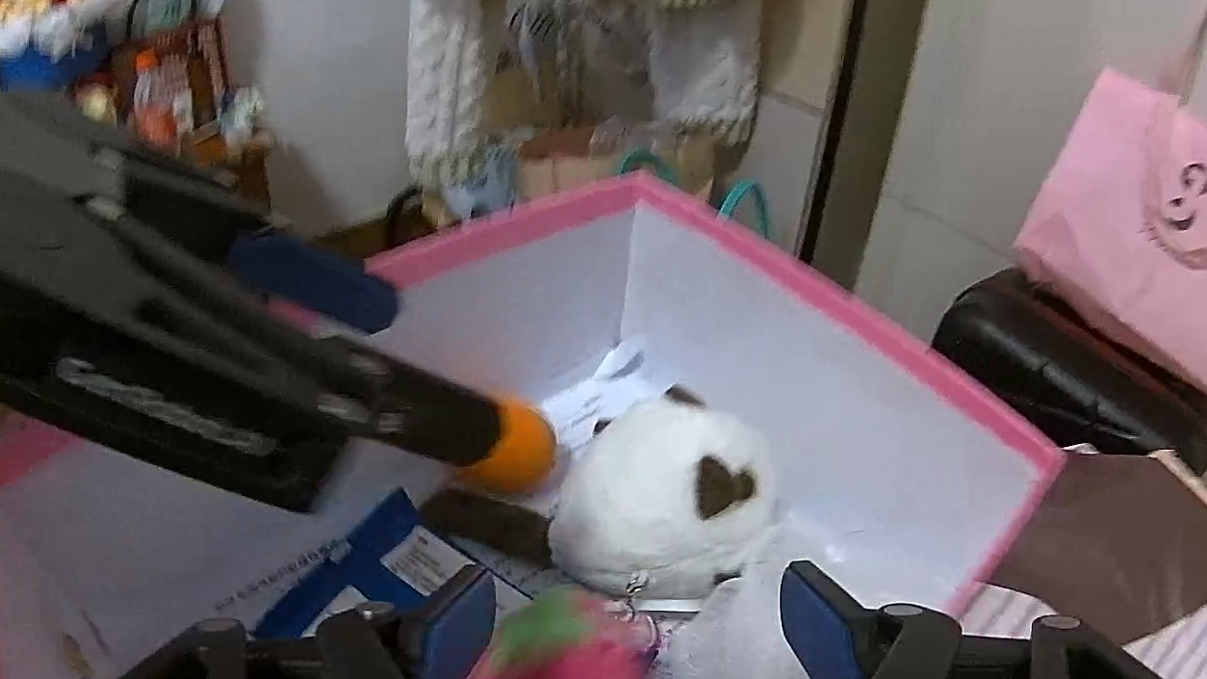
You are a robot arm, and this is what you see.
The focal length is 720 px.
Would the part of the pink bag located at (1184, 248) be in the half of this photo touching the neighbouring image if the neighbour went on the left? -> No.
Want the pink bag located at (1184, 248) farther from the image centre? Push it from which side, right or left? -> Left.
